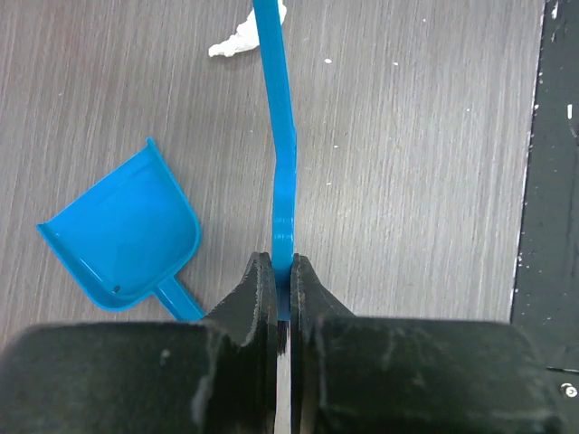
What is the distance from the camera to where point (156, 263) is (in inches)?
12.52

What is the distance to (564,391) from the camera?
0.300 meters

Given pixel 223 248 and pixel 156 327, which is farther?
pixel 223 248

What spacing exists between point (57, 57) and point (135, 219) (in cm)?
17.3

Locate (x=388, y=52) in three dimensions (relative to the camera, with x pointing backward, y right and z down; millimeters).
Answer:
(-325, 90, -153)

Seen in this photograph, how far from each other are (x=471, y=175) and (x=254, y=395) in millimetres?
316

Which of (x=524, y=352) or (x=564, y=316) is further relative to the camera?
(x=564, y=316)

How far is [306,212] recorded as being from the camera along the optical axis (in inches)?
12.55

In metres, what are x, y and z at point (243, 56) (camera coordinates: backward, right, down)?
(-0.327, -0.043, -0.151)

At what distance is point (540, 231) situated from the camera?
313mm

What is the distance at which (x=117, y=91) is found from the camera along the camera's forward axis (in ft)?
1.077

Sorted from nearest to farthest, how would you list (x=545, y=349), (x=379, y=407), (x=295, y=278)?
1. (x=379, y=407)
2. (x=295, y=278)
3. (x=545, y=349)

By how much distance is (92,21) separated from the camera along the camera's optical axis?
332mm

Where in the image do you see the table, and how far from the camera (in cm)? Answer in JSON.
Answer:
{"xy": [416, 181], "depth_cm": 31.8}

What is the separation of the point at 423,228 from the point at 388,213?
0.034m

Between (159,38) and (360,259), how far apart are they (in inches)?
10.91

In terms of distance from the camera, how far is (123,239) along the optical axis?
0.320 metres

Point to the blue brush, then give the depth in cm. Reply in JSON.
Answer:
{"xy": [283, 136], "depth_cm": 14.2}

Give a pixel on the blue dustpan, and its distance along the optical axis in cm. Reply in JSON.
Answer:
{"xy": [127, 226], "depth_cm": 32.0}

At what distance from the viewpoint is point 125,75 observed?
12.95 inches
